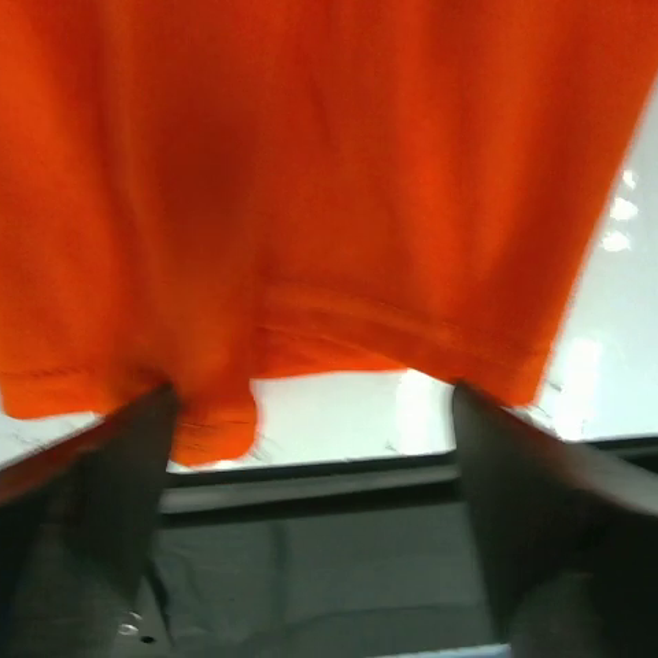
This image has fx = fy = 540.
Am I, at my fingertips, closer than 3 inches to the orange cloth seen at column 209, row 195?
yes
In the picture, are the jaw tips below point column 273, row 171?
yes
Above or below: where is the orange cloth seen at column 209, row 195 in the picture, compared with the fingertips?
above
